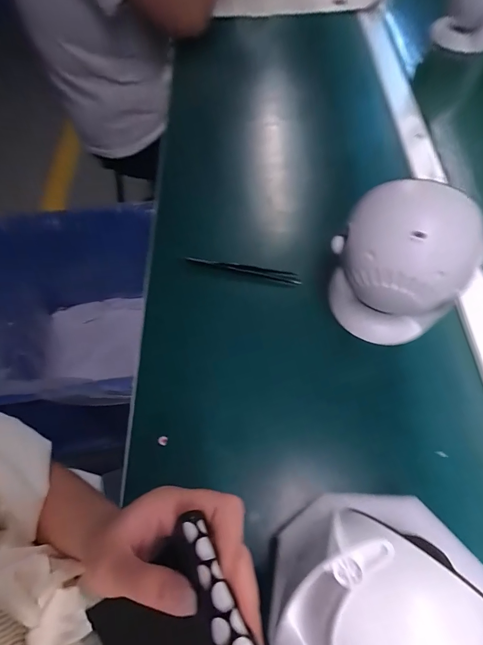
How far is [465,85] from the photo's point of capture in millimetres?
764

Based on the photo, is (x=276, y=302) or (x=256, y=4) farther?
(x=256, y=4)

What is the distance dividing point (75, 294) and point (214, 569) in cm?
84.1

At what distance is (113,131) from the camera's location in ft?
2.93

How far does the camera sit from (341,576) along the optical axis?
133 mm

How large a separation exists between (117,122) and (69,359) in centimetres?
57.0

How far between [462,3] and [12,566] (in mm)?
995

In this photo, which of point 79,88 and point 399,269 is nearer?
point 399,269

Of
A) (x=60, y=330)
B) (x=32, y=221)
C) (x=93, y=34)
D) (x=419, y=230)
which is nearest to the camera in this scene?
(x=419, y=230)

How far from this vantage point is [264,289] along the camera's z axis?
41.3 centimetres

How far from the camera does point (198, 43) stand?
78.3 cm

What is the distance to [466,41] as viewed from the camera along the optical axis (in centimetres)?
71.7

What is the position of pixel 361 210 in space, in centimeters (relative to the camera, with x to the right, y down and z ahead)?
(10.6, -9.1, 32.6)

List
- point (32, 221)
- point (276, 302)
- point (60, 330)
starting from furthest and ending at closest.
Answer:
point (60, 330)
point (32, 221)
point (276, 302)

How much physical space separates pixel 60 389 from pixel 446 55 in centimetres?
89.8

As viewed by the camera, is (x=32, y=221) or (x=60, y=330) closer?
(x=32, y=221)

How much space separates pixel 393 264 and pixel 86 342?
85.5 centimetres

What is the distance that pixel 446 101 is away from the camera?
787 millimetres

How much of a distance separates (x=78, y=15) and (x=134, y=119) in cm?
17.4

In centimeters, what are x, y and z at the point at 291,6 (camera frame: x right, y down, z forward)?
(11.0, -64.2, 86.7)

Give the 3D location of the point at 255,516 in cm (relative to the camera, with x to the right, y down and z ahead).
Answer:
(1.6, 21.4, 35.1)

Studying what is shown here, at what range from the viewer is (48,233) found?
29.67 inches

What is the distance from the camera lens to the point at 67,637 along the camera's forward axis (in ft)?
0.67
